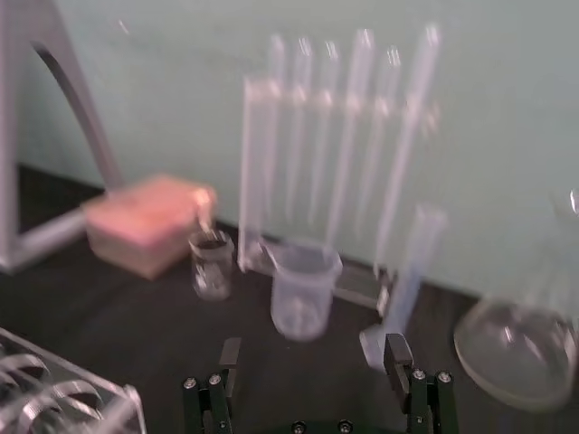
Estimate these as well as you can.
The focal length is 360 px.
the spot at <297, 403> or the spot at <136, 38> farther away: the spot at <136, 38>
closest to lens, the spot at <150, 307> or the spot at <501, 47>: the spot at <150, 307>
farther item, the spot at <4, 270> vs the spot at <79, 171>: the spot at <79, 171>
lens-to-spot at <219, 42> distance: 24.7 in
